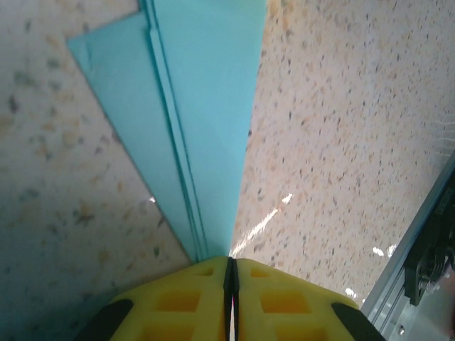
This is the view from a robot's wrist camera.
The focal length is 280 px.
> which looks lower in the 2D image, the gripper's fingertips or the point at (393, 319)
the point at (393, 319)
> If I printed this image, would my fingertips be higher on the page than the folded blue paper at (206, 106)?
no
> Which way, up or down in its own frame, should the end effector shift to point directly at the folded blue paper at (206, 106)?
up
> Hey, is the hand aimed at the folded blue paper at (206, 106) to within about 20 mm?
no
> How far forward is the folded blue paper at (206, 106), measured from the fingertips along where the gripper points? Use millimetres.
9 mm
